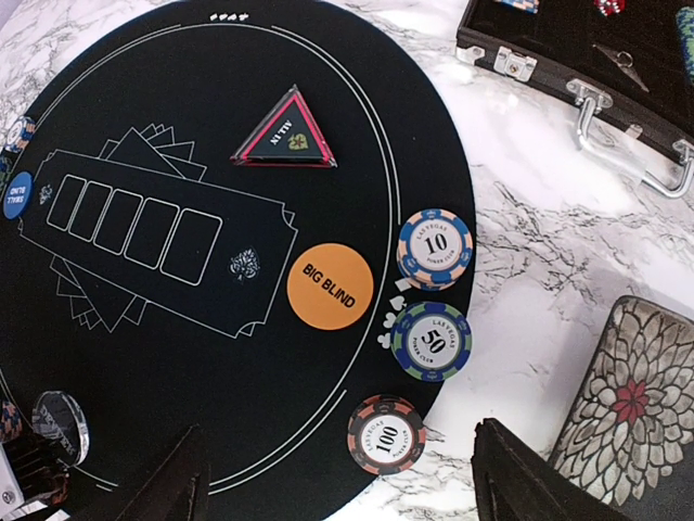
Tell me the sideways distance I'd have to cover to line up with the blue button at column 17, row 194. (Unit: meters) Answer in a sentence.
=> Measured sideways from the fingers, the position of the blue button at column 17, row 194 is 0.308 metres left.
Determine the left-right offset of the red-edged triangle at column 287, row 138 from the fingertips. (Unit: meters) Answer in a sentence.
=> Measured left/right from the fingertips, the red-edged triangle at column 287, row 138 sits 0.033 metres left.
Left/right offset of the orange button at column 331, row 279 with respect to the end effector (meters)? Answer in a sentence.
=> Lining my fingers up with the orange button at column 331, row 279 takes a sideways move of 0.004 metres left.
fingertips to the blue button at column 17, row 194, forward component along the tool axis only (meters)? Answer in a sentence.
=> The approach depth from the fingertips to the blue button at column 17, row 194 is about 0.205 metres.
How much further along its pointing direction must the tool tip go to reach the level of the orange button at column 331, row 279 (meters)? Answer in a sentence.
=> The approach depth from the fingertips to the orange button at column 331, row 279 is about 0.122 metres.
If I'm looking through this camera, how far away is the red-edged triangle at column 287, row 138 (meters)? Answer in a sentence.
=> The camera sees the red-edged triangle at column 287, row 138 at a depth of 0.232 metres.
